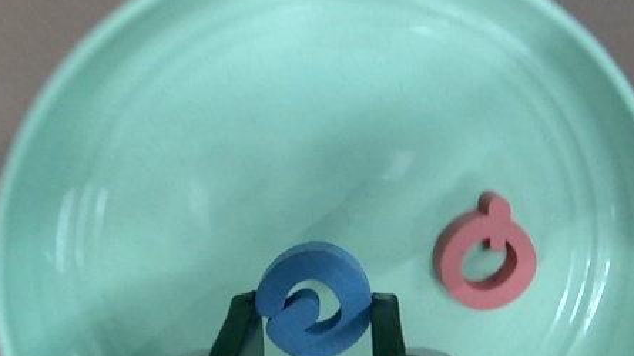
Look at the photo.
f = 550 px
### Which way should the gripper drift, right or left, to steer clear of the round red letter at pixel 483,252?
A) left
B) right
A

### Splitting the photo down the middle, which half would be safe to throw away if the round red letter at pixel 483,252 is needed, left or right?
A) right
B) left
B

